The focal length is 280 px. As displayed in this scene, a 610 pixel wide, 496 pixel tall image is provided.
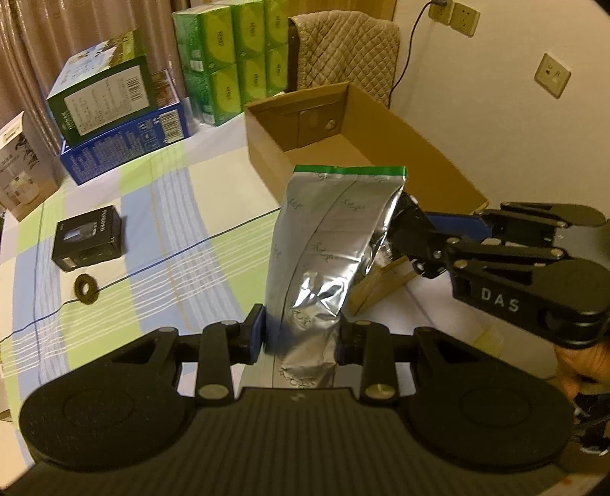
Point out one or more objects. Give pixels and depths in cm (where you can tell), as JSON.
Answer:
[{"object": "black box", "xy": [87, 239], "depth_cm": 36.0}, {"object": "silver foil pouch", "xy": [332, 244], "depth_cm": 12.9}, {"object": "cloth", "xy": [172, 214], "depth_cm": 44.8}, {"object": "dark ring", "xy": [85, 290]}]

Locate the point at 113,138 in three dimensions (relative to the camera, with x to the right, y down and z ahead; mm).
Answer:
(-361, -204, 446)

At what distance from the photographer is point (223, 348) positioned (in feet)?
0.272

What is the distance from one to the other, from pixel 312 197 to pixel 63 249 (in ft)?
1.420

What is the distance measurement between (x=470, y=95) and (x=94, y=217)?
967mm

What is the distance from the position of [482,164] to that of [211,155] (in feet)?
2.529

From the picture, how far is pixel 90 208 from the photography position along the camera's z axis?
0.441m

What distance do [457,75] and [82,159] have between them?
99.0 cm

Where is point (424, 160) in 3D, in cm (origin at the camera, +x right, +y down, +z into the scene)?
(19.8, -12.9, 40.7)

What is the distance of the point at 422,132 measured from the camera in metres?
0.885

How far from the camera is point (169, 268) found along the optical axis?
396mm

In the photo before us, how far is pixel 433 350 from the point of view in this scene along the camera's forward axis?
0.244ft

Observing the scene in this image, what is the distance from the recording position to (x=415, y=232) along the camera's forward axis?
0.177 m

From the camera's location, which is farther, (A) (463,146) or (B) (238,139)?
(A) (463,146)

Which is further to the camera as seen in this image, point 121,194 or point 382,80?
point 382,80

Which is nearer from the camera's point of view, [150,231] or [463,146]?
[150,231]

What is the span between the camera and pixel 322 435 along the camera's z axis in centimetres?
4.7

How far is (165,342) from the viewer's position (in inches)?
3.14
